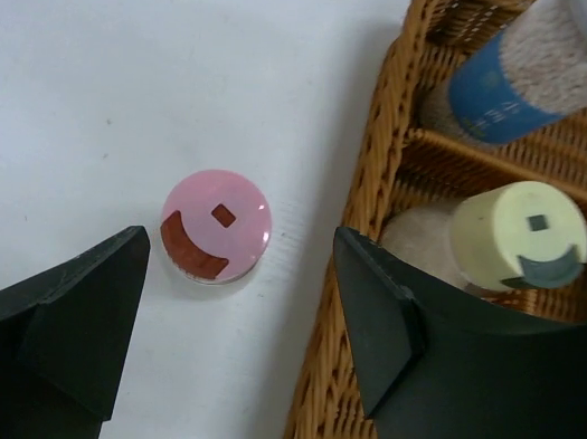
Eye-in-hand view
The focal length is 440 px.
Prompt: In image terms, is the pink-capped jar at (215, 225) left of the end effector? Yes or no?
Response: yes

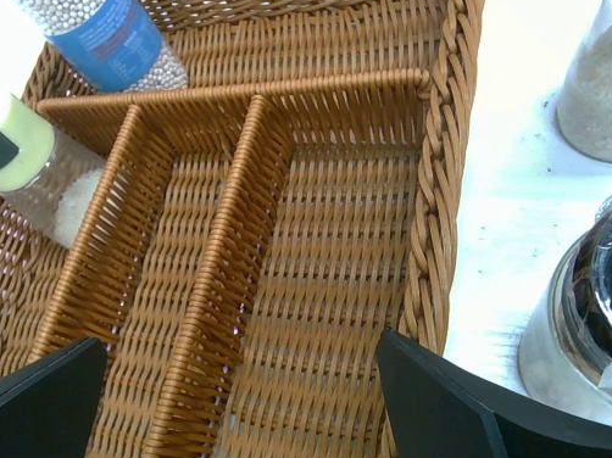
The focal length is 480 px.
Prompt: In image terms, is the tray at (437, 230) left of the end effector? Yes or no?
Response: no

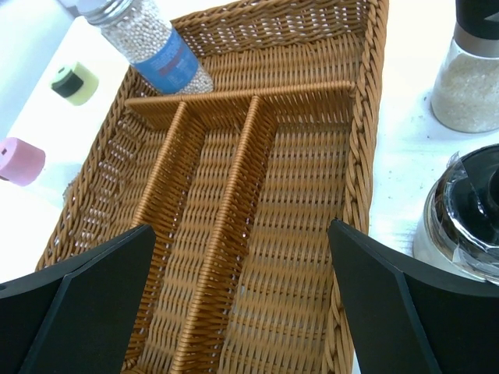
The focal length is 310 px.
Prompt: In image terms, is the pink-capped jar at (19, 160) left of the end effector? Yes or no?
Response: yes

